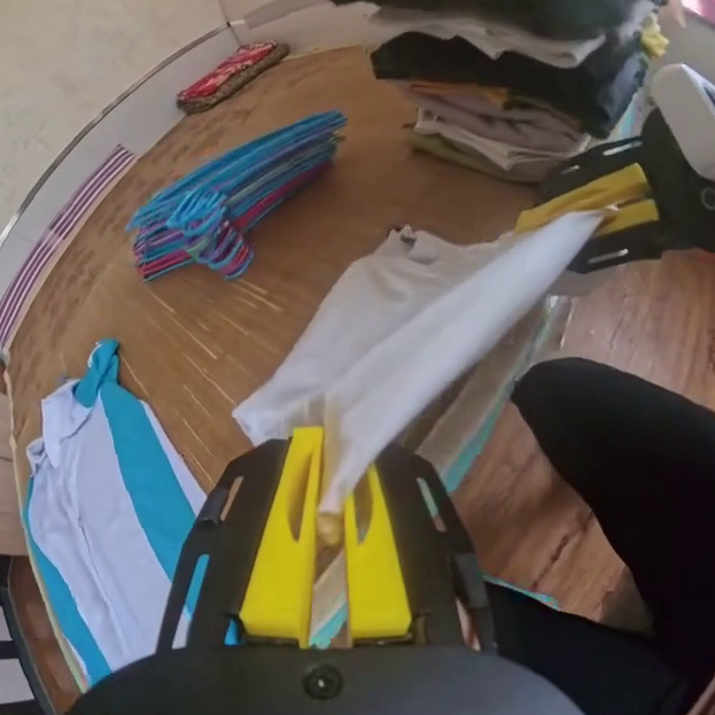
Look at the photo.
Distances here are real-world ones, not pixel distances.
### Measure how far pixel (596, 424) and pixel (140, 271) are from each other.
Approximately 31.9 in

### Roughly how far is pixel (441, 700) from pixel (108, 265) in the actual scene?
Approximately 44.2 in

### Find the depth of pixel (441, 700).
Approximately 1.2 in

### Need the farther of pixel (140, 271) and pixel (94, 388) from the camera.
Pixel (140, 271)

